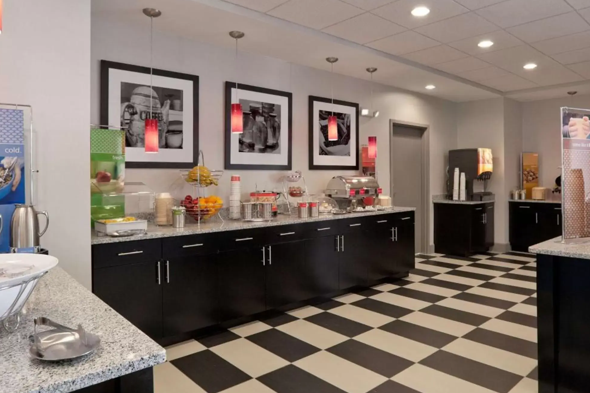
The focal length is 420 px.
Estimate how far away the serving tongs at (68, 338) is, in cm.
108.4
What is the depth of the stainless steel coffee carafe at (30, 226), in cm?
216.4
